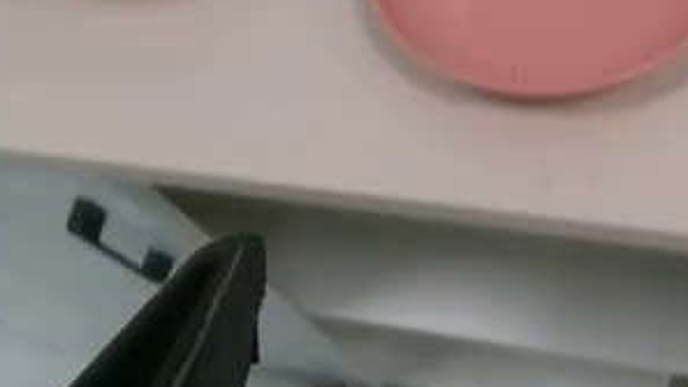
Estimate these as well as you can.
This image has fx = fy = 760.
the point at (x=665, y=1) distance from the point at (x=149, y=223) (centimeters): 34.3
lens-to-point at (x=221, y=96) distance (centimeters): 40.3
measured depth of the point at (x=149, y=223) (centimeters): 52.0
